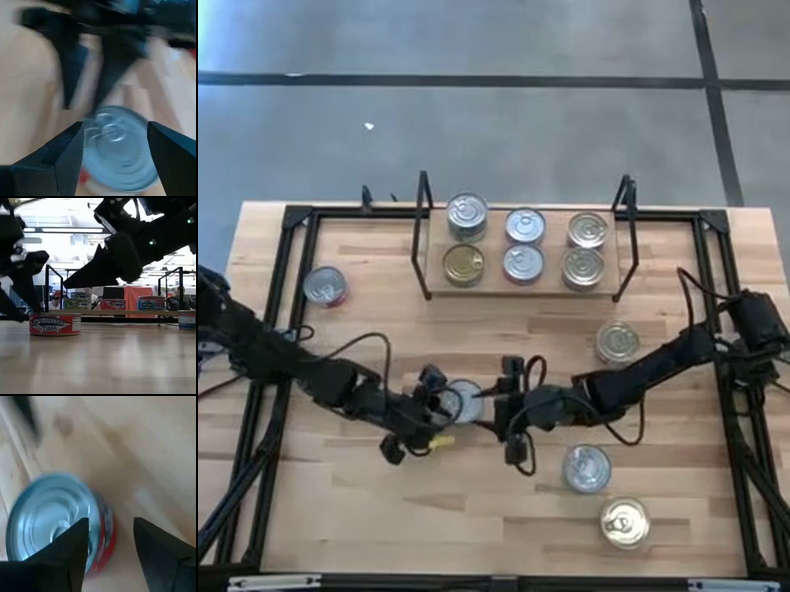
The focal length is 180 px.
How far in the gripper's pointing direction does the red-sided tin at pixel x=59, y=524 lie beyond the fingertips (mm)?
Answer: 13 mm
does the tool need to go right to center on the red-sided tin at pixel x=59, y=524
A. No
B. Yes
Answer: A.
